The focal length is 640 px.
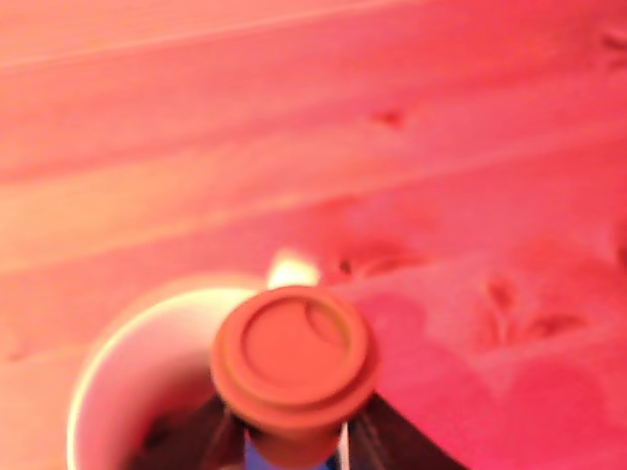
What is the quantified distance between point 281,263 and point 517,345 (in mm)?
107

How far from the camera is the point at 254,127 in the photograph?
337 mm

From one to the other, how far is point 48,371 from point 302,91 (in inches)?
7.77

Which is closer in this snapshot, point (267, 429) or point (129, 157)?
point (267, 429)

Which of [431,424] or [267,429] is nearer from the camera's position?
[267,429]

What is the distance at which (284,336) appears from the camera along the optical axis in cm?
11.1

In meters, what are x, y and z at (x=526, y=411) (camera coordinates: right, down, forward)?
(0.084, 0.071, 0.260)

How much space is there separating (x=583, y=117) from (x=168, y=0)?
0.23m

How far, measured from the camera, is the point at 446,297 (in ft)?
0.94

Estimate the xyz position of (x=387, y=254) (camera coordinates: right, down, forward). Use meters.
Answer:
(0.034, 0.009, 0.297)

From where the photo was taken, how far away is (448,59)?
0.38m

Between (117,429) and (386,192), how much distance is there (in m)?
0.18

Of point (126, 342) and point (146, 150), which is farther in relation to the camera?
point (146, 150)

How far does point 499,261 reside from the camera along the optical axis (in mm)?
299

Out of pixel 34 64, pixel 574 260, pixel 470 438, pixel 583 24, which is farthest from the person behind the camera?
pixel 583 24

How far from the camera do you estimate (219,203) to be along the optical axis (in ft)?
1.01

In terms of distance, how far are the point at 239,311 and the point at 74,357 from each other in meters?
0.17

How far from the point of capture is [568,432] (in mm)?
256

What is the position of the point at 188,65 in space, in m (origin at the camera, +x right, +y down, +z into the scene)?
(-0.071, -0.096, 0.360)

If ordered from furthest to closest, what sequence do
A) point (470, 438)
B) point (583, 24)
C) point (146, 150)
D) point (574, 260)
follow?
1. point (583, 24)
2. point (146, 150)
3. point (574, 260)
4. point (470, 438)

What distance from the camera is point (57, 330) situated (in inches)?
10.43

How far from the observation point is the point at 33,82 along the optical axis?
0.35 m

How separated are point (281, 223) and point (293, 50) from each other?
122mm
